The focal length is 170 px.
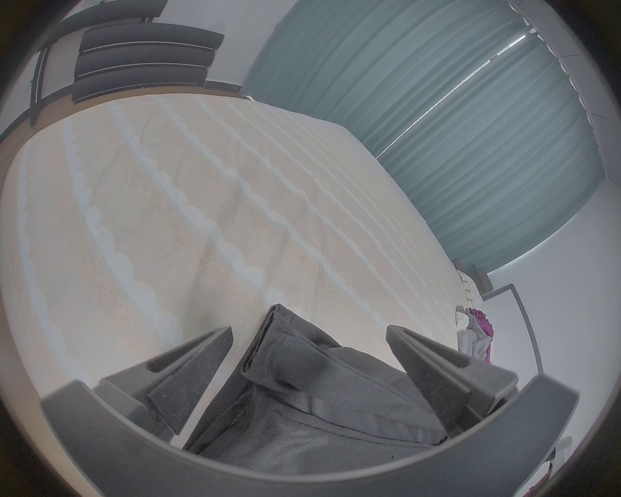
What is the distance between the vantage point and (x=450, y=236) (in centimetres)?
131.2

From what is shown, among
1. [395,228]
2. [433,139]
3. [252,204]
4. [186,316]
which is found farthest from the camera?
[433,139]

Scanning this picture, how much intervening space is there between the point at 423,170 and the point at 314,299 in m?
1.488

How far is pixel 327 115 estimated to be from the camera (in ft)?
3.923

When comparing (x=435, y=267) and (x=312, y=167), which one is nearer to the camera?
(x=312, y=167)

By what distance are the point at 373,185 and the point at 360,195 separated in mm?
208

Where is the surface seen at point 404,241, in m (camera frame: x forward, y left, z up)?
(0.475, -0.289, 0.022)

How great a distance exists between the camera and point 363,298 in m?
0.227

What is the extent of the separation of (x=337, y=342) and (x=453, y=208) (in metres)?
1.651

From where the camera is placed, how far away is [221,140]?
210mm

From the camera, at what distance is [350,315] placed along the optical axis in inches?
7.68

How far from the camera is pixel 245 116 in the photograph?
28.8 cm

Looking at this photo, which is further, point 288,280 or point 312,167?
point 312,167

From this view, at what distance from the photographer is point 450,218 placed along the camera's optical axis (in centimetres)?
122.5

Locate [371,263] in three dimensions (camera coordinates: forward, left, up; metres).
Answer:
(0.283, -0.106, -0.025)

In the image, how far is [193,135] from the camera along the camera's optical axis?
18.0 cm

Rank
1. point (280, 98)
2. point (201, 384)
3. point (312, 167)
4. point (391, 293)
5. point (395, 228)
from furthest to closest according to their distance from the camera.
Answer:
point (280, 98), point (395, 228), point (312, 167), point (391, 293), point (201, 384)

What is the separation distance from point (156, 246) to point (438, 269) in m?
0.895

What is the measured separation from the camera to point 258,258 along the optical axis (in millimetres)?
159

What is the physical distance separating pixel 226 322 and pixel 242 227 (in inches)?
3.64

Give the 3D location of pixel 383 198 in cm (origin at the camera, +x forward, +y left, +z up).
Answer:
(56.8, -26.3, 18.4)

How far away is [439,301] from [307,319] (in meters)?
0.533

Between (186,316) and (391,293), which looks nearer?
(186,316)
